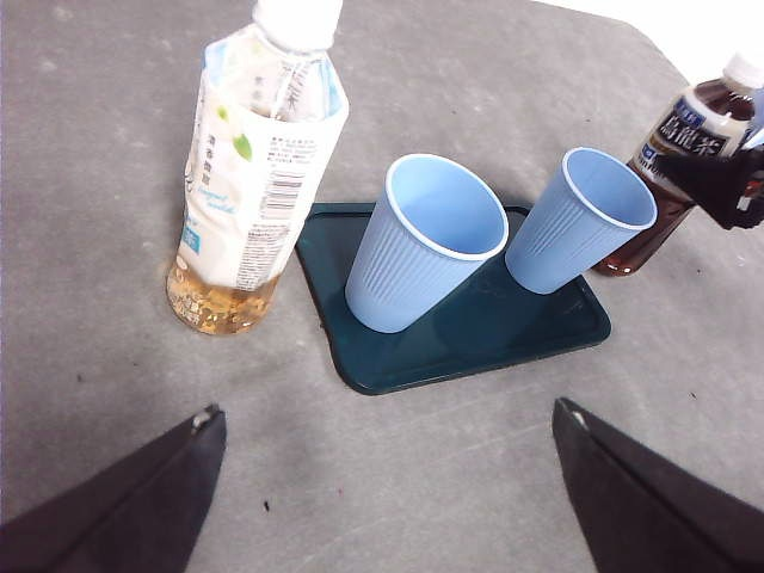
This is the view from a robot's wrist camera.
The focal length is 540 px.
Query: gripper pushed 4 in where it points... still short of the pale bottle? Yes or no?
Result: yes
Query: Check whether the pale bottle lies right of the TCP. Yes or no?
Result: no
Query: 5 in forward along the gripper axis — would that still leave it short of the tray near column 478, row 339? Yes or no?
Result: yes
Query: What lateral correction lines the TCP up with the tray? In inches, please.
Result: 2.7 in right.
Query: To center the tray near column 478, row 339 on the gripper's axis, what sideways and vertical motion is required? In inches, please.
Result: Move the gripper 2.7 in right and 4.8 in down.
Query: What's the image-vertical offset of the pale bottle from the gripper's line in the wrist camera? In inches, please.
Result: Jog 1.2 in up.
